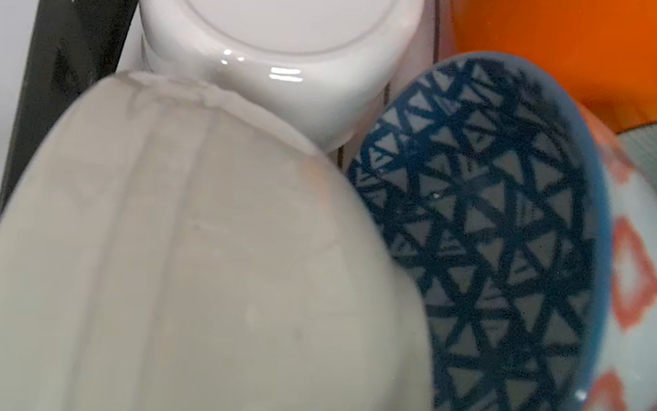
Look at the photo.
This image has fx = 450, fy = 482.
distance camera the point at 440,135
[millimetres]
169 millimetres
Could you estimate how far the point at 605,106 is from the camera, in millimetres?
204 millimetres
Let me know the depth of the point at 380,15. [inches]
6.1 inches
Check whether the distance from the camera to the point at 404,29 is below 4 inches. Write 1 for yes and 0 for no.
0
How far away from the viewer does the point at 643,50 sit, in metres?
0.184 metres
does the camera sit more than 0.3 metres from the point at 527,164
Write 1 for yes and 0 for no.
0
